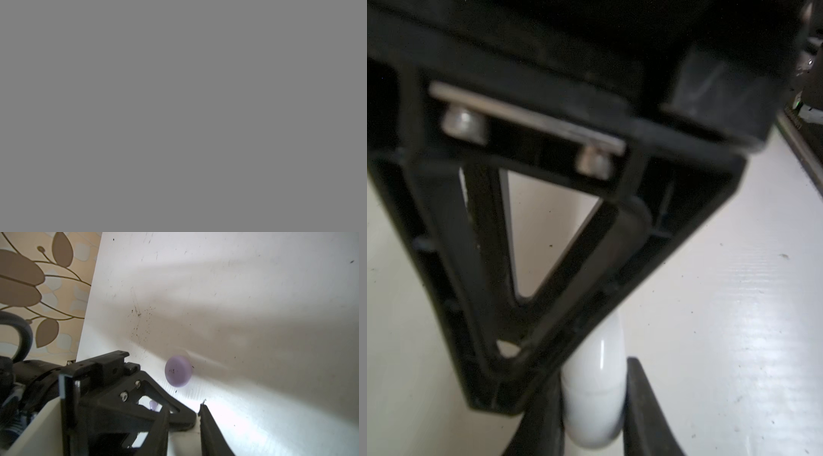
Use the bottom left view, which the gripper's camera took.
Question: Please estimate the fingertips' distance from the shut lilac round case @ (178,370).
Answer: Close to 4.0 inches.

